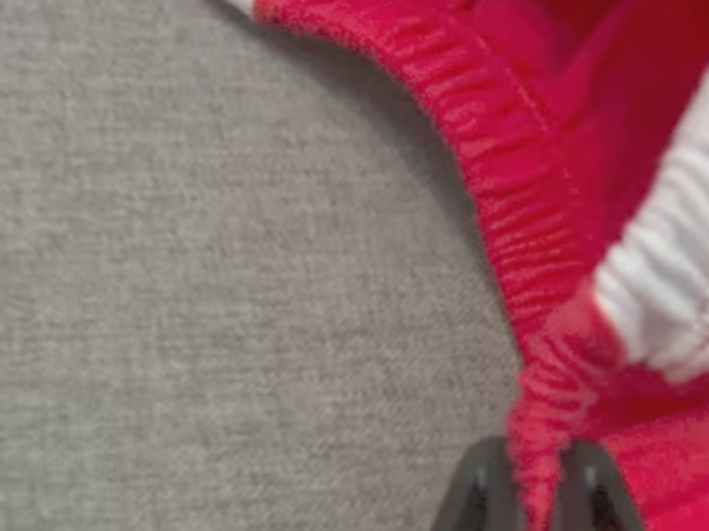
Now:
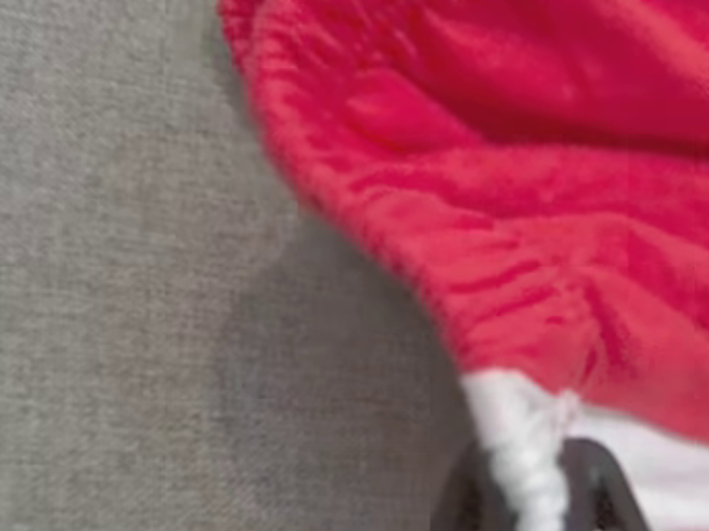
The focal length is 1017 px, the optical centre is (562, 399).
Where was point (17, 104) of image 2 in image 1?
out of view
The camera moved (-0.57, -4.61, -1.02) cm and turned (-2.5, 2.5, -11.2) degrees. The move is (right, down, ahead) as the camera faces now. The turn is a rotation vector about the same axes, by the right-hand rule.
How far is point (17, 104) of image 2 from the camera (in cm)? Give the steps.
In image 1: out of view, so can't triangulate
Depth: about 14.8 cm
